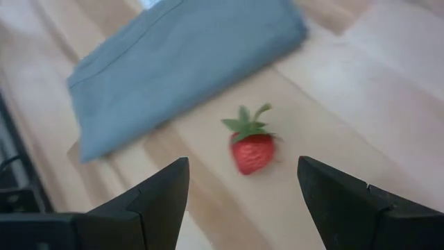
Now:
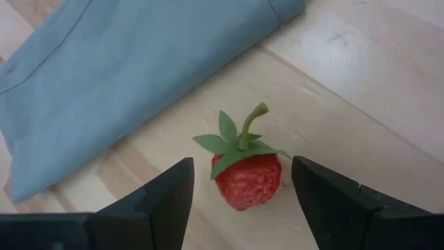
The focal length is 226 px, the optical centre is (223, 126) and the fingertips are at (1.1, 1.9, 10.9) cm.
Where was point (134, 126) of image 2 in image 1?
[174, 113]
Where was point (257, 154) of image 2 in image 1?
[260, 133]
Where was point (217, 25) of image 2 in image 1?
[243, 49]
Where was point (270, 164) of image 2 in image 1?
[267, 141]
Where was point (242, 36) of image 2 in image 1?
[259, 58]
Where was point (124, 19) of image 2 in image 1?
[177, 38]
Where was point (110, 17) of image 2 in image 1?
[167, 35]
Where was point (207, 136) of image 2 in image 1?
[230, 119]
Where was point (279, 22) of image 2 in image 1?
[285, 49]
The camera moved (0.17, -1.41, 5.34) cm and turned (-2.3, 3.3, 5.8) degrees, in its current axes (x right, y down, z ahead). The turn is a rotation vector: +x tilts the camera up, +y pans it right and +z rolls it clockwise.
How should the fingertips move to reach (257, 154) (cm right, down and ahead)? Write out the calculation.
Same point in image 1: (260, 133)
Lens distortion: small
Without the rotation = (260, 133) rotated by (2.3, -3.3, -5.8) degrees = (247, 121)
Parallax in y = 121 - 154 = -33 px
Pixels from centre = 121 - 126 = -5 px
Depth = (focal length × move down - pixels from centre × move ahead) / parallax = (226 × (-1.41) - (-5) × 5.34) / (-33) = (-318.66 - (-26.7)) / (-33) = -291.96 / (-33) = 8.8 cm
Right of the camera = (x - centre x) × depth / focal length = (257 - 223) × 8.8 / 226 = 1.3 cm
Down from the camera = (y - centre y) × depth / focal length = (154 - 126) × 8.8 / 226 = 1.1 cm
From the fingertips = (right, down, depth) - fingertips = (1.3, 1.1, 8.8) - (1.1, 1.9, 10.9) = (0.2, -0.8, -2.1) cm
Is that point where the fingertips would close? maybe
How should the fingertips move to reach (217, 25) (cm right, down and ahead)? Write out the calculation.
Same point in image 1: (243, 49)
Lens distortion: small
Without the rotation = (243, 49) rotated by (2.3, -3.3, -5.8) degrees = (222, 38)
Parallax in y = 38 - 25 = 13 px
Pixels from centre = 38 - 126 = -88 px
Depth = (focal length × move down - pixels from centre × move ahead) / parallax = (226 × (-1.41) - (-88) × 5.34) / 13 = (-318.66 - (-469.92)) / 13 = 151.26 / 13 = 11.6 cm
Right of the camera = (x - centre x) × depth / focal length = (217 - 223) × 11.6 / 226 = -0.3 cm
Down from the camera = (y - centre y) × depth / focal length = (25 - 126) × 11.6 / 226 = -5.2 cm
From the fingertips = (right, down, depth) - fingertips = (-0.3, -5.2, 11.6) - (1.1, 1.9, 10.9) = (-1.4, -7.1, 0.7) cm
Is that point where the fingertips would close? no
